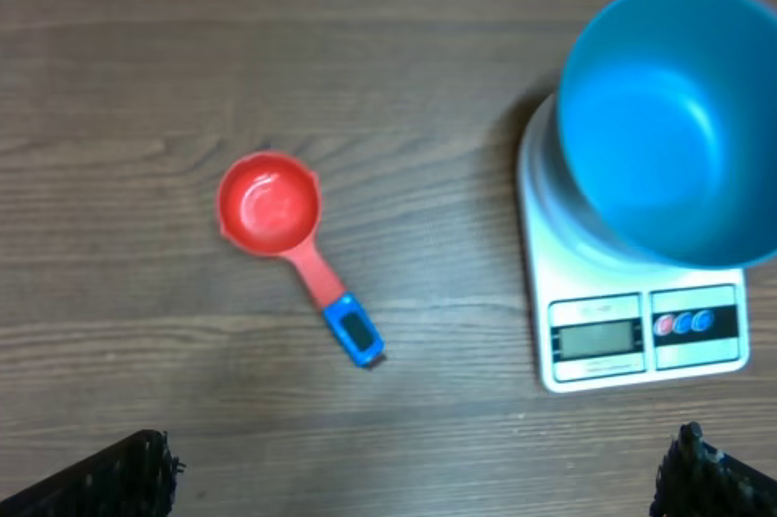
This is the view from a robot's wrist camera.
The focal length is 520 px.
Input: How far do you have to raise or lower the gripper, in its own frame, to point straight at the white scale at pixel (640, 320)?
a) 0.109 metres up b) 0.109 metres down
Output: b
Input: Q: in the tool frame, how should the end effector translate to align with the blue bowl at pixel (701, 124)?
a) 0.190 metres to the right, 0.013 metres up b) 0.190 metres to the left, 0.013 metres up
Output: a
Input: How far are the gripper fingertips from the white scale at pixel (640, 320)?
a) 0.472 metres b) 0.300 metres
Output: b
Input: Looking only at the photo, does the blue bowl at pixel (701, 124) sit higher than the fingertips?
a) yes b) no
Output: a
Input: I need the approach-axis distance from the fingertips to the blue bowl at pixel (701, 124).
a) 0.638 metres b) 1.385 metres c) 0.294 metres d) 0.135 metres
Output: c
